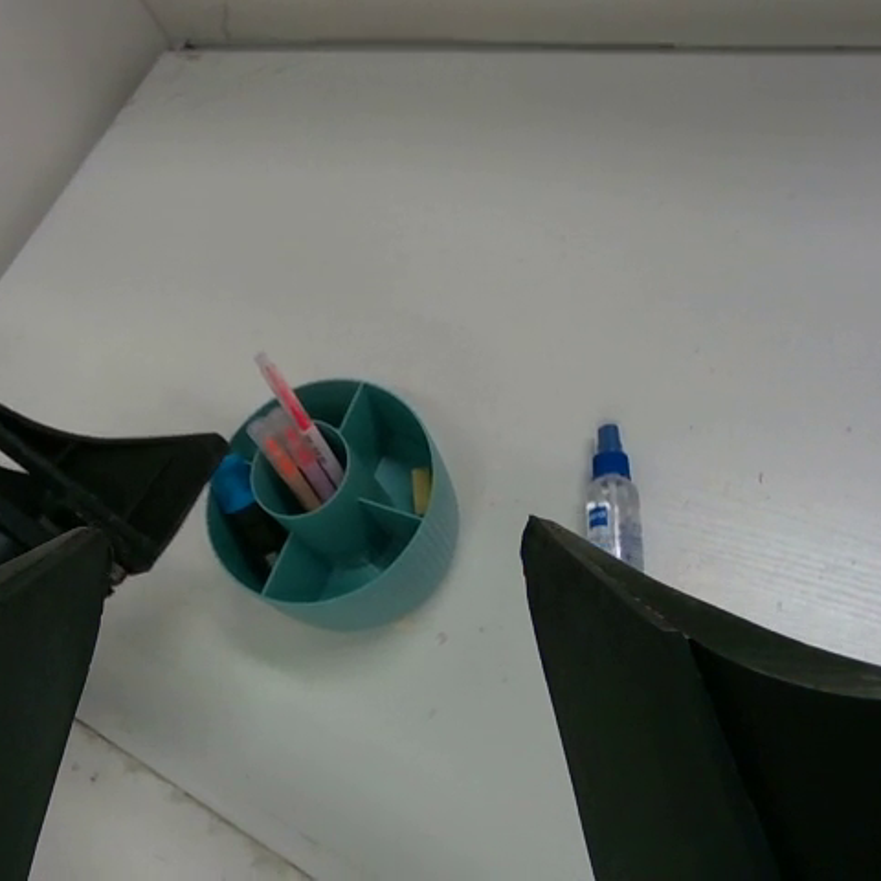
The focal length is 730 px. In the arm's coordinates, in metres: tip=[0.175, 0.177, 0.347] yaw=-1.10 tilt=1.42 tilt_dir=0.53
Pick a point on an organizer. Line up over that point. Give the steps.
Organizer: pixel (345, 511)
Going straight down, the gripper lands at: (529, 753)
Offset right in the image ~ -0.073 m
Offset up in the image ~ 0.120 m
Image right, in the arm's axes = (cos(yaw), sin(yaw)) = (cos(-1.10), sin(-1.10)) = (0.454, -0.891)
Image up, in the arm's axes = (-sin(yaw), cos(yaw)) = (0.891, 0.454)
Move = offset right * image right + offset up * image up = -0.073 * (0.454, -0.891) + 0.120 * (0.891, 0.454) = (0.074, 0.120) m
Goal = tip + move = (0.175, 0.177) + (0.074, 0.120) = (0.249, 0.297) m
Distance to move = sqrt(0.074**2 + 0.120**2) = 0.141 m
Lined up before moving (within 0.02 m)? 0.141 >= 0.02, so no
